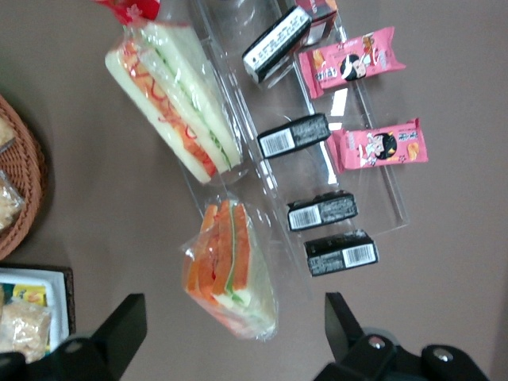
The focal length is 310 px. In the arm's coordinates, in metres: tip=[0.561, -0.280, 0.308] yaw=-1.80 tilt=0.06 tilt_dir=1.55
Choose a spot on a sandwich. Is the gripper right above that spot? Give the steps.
Sandwich: pixel (230, 269)
Going straight down, the gripper lands at: (264, 196)
Gap right in the picture ≈ -0.016 m
Gap up in the picture ≈ -0.017 m
Picture right, in the arm's axes = (cos(yaw), sin(yaw)) = (cos(-1.80), sin(-1.80)) = (-0.227, -0.974)
Picture up, in the arm's axes = (-sin(yaw), cos(yaw)) = (0.974, -0.227)
Move = gap right * picture right + gap up * picture up = -0.016 * (-0.227, -0.974) + (-0.017) * (0.974, -0.227) = (-0.013, 0.019) m
Goal = tip + move = (0.561, -0.280) + (-0.013, 0.019) = (0.548, -0.261) m
Distance to move = sqrt((-0.013)^2 + 0.019^2) = 0.023 m
Lined up (within 0.02 m)? 0.023 >= 0.02, so no
